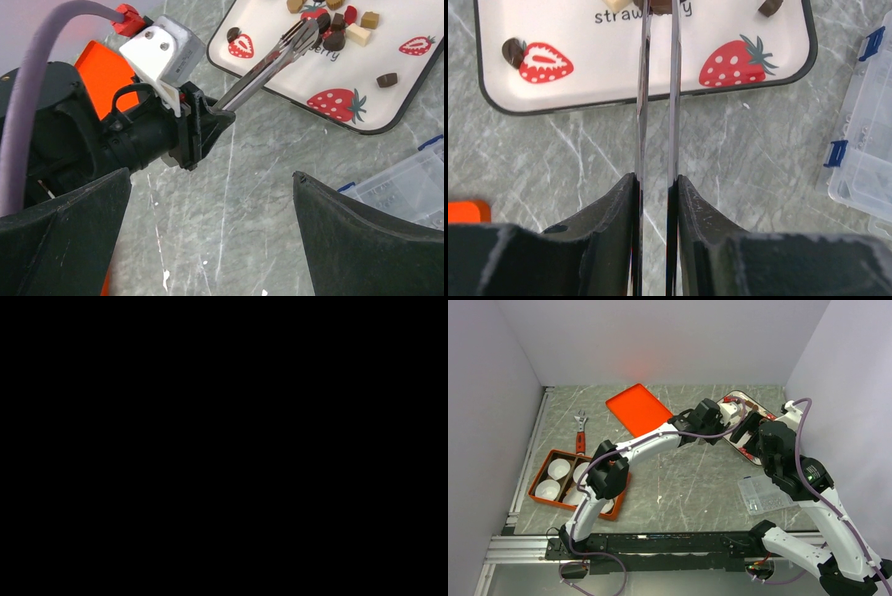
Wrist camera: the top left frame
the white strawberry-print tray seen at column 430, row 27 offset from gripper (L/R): right: 31.4 centimeters
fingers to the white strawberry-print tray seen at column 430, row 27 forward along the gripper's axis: 30.7 centimeters
